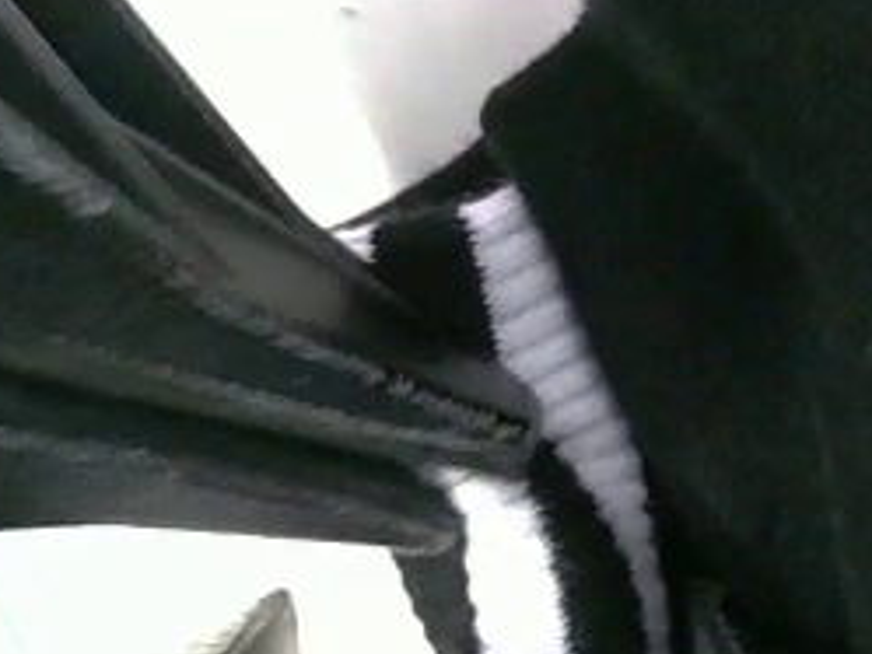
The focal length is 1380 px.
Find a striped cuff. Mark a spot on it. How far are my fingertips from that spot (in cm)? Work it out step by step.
Where the fingertips would meet: at (487, 623), depth ≈ 14.9 cm
Striped cuff: at (544, 613), depth ≈ 12.4 cm
Ahead = object depth - fingertip depth = 12.4 - 14.9 = -2.5 cm
Right of the fingertips ≈ 0.6 cm
Down from the fingertips ≈ -0.4 cm
Total distance = √(ahead² + right² + down²) = √((-2.5)² + 0.6² + (-0.4)²) = 2.6 cm
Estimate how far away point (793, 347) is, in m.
0.113
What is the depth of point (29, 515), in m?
0.097
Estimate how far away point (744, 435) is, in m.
0.119
